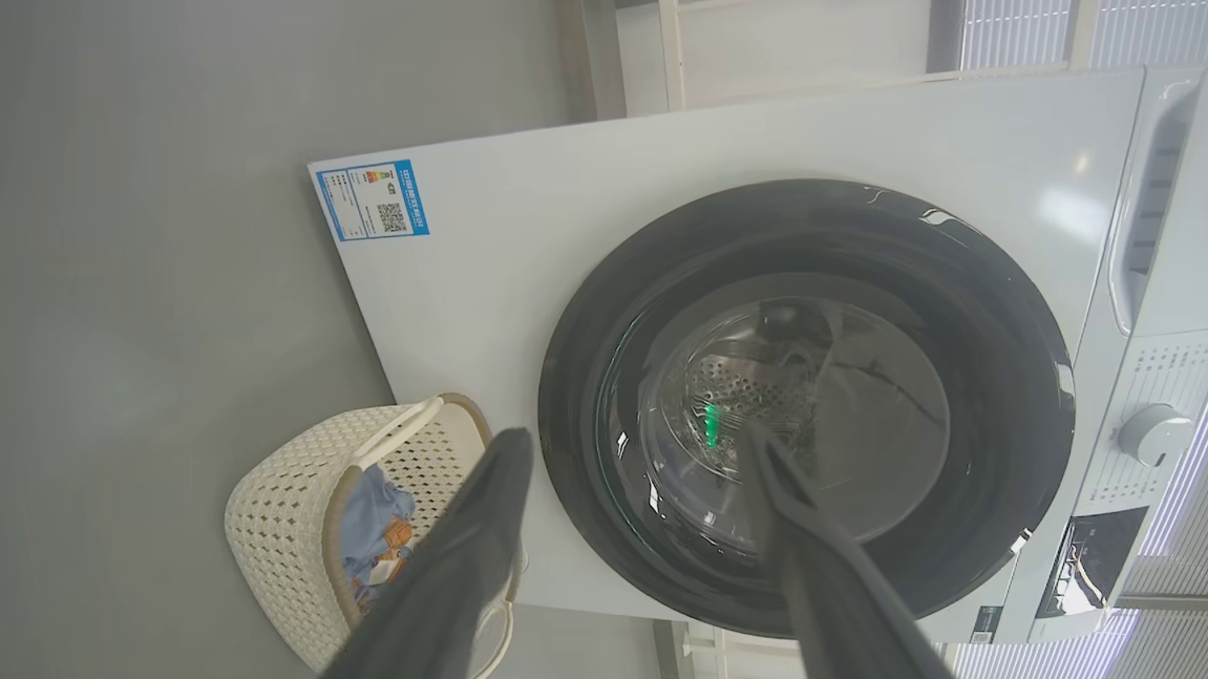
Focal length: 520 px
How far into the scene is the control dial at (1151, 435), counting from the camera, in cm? 44 cm
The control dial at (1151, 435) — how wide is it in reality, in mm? 57 mm
